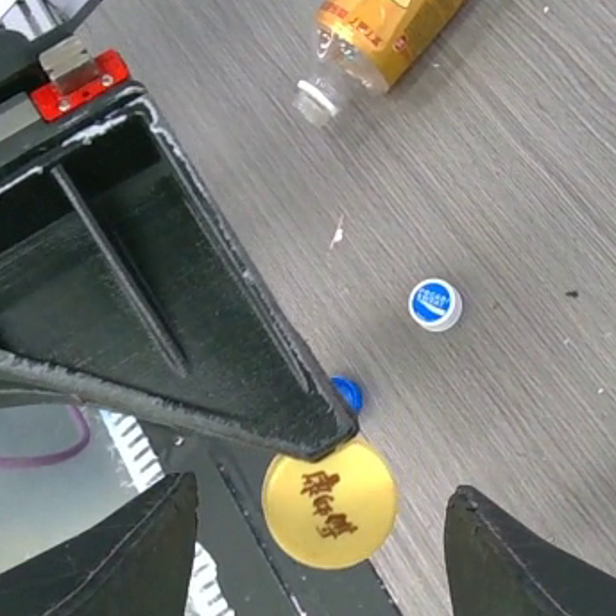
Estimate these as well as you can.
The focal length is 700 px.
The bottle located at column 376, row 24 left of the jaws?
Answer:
no
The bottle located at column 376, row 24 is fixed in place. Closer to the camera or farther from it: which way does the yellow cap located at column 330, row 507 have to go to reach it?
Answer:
farther
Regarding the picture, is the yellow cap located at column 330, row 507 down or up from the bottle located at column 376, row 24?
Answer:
down
